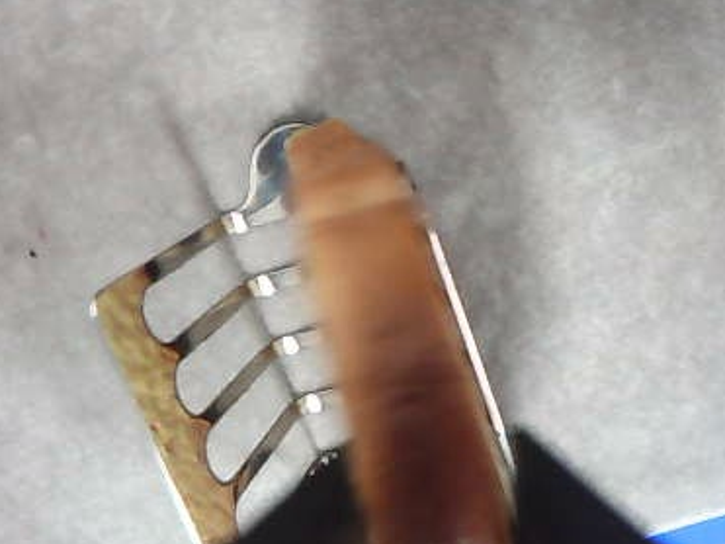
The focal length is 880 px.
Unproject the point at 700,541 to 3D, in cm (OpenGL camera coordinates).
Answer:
(10.2, -8.1, -26.1)

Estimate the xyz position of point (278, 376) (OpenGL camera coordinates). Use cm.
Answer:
(-2.4, -3.0, -26.0)

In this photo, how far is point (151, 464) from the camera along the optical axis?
0.273 m

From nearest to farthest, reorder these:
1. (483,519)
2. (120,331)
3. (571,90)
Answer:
(483,519), (120,331), (571,90)

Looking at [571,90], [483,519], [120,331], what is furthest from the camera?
[571,90]

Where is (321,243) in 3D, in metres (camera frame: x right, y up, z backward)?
(-0.005, 0.004, -0.115)

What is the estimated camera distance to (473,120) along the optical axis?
0.765ft

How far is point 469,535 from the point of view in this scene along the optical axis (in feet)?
0.319

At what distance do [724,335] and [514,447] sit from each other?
0.145 metres

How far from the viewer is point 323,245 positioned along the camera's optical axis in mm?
115

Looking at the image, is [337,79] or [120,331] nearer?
[120,331]

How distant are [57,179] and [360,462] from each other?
0.176 meters

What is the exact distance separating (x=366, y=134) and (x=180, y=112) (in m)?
0.050

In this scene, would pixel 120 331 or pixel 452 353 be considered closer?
pixel 452 353

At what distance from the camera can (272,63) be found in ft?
0.772

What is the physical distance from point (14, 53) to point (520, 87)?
0.435 ft

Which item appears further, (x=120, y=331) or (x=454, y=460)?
(x=120, y=331)

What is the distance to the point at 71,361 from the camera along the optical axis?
0.266 metres

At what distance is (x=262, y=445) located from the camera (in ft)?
0.874

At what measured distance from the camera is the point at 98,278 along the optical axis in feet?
0.847

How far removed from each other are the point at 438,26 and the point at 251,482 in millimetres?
143

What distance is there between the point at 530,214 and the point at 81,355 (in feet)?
0.444

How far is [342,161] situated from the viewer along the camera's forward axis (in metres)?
0.124
